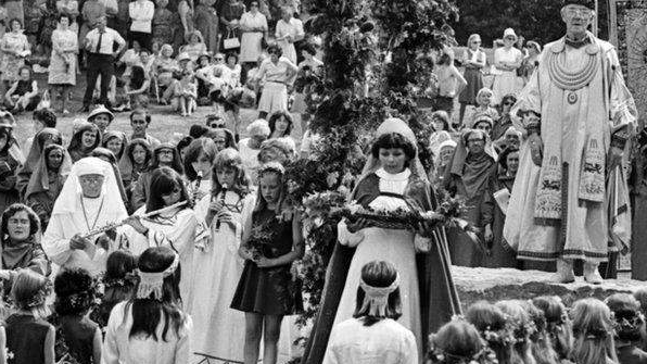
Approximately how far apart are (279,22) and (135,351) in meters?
21.3

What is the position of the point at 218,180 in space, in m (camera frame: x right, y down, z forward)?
(-0.87, -0.01, 15.16)

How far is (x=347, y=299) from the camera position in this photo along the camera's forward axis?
11.6 meters

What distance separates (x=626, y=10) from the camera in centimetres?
2033

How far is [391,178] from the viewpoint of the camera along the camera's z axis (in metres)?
11.6

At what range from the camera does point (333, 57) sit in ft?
44.1

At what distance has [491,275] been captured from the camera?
14.3 meters

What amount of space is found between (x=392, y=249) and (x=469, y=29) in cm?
3040

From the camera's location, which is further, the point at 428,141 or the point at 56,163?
the point at 56,163

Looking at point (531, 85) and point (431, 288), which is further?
point (531, 85)

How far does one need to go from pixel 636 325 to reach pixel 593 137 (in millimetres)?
3369

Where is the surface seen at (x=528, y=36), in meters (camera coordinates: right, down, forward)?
(4.75, -3.38, 42.04)

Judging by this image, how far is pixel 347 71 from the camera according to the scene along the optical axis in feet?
44.2

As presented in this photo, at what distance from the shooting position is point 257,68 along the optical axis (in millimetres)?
29771

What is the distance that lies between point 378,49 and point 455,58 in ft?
55.7

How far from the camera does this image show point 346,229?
11582 mm

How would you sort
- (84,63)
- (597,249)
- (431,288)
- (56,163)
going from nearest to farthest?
(431,288) → (597,249) → (56,163) → (84,63)

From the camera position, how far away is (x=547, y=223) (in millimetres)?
13981

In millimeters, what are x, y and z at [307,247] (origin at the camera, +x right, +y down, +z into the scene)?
(-125, 516, 14344)

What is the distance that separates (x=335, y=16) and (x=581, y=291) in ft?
9.08

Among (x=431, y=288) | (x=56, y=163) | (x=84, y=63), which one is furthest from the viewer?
(x=84, y=63)

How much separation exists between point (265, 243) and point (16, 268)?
198cm

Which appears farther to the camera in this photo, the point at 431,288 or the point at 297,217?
the point at 297,217
